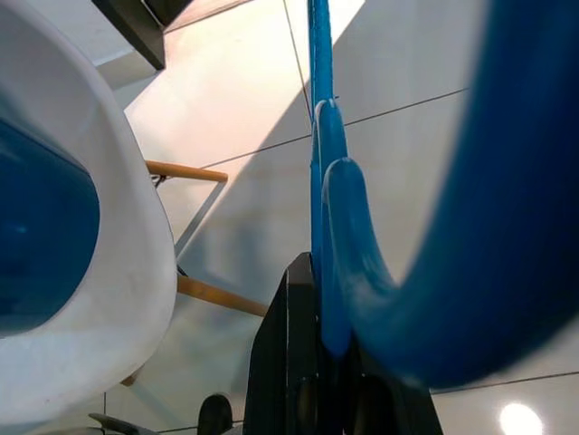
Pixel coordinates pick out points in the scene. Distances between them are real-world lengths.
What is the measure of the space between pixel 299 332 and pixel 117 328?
1.173 ft

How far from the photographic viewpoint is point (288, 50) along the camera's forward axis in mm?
923

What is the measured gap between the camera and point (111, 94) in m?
0.431

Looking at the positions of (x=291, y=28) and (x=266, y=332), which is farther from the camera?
(x=291, y=28)

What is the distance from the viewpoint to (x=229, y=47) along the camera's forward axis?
38.17 inches

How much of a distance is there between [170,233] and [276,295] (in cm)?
34.1

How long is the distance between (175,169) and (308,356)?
0.740 m

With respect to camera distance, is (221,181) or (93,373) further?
(221,181)

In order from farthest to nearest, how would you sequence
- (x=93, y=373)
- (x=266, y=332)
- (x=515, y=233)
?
(x=93, y=373) > (x=266, y=332) > (x=515, y=233)

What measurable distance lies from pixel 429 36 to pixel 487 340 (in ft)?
3.069

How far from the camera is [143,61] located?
0.943m

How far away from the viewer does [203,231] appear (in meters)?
0.819

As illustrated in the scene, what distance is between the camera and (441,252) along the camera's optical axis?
2.43 inches

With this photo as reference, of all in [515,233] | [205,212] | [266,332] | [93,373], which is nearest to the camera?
[515,233]

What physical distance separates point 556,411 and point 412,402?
2.151 feet

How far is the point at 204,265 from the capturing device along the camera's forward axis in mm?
798

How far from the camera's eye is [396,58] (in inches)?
32.96

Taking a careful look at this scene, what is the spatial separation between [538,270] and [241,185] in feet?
2.615

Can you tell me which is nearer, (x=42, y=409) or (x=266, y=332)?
(x=266, y=332)

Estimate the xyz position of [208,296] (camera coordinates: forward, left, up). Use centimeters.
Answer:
(57.0, 12.8, -13.1)

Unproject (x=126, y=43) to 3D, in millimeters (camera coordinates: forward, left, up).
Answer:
(910, 412, 424)

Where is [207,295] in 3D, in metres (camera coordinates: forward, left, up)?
(0.568, 0.129, -0.129)

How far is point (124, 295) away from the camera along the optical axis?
0.375 metres
